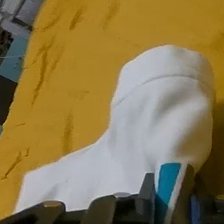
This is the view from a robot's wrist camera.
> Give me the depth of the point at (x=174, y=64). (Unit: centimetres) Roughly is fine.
15 cm.
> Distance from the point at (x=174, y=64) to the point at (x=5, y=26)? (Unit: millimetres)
1741 mm.
